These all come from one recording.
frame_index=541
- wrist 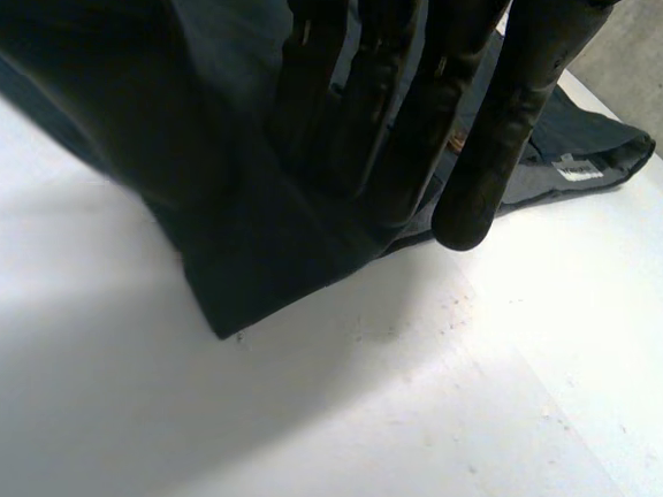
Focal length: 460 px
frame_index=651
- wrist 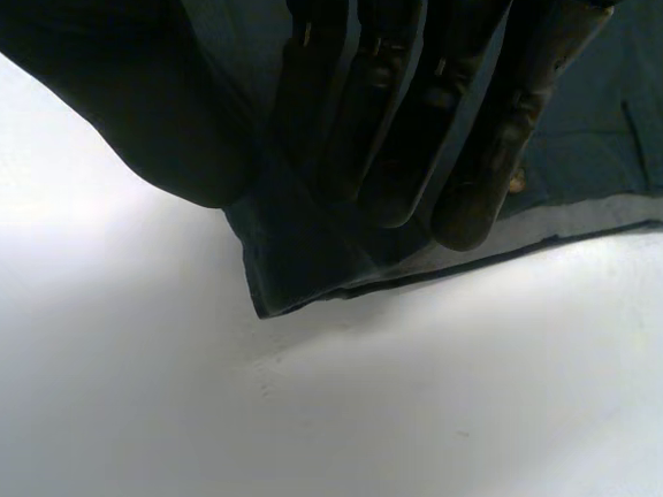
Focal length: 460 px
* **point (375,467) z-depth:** 21.0 cm
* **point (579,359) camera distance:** 22.2 cm
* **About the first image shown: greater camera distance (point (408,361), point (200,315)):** Point (408,361)
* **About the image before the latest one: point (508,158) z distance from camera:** 11.4 cm
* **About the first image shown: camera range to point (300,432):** 11.4 cm
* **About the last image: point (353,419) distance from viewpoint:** 21.4 cm
